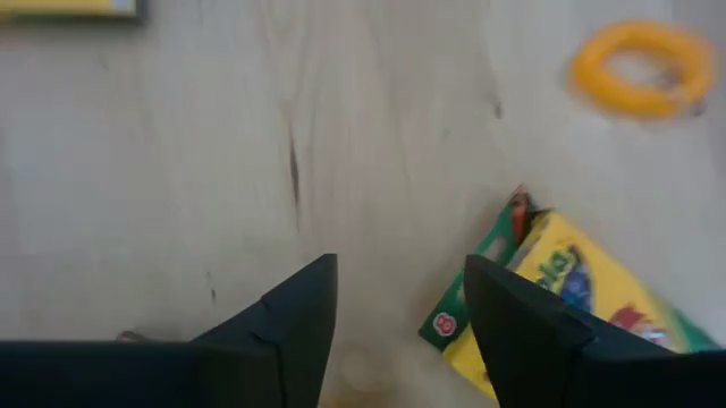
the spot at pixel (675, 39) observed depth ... 16.0 cm
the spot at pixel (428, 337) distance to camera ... 13.8 cm
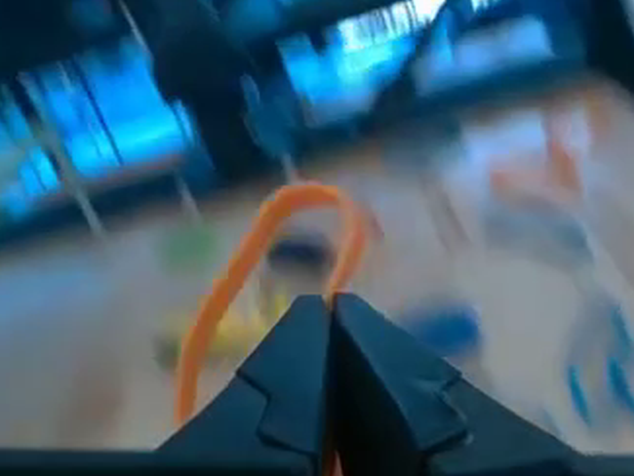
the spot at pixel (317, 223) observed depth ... 52.8 cm
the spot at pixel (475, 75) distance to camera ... 62.4 cm
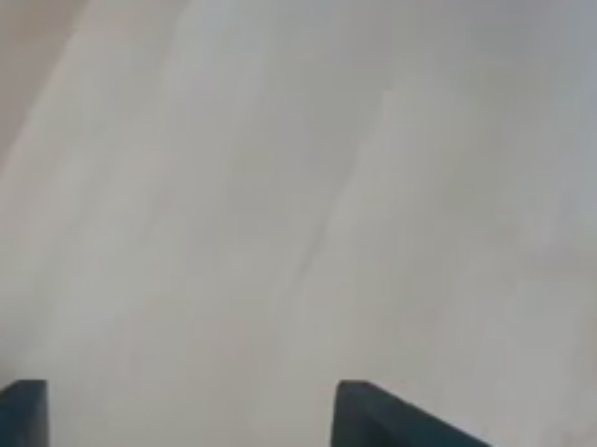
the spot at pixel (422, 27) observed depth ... 36.7 cm
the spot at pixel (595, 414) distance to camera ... 30.5 cm
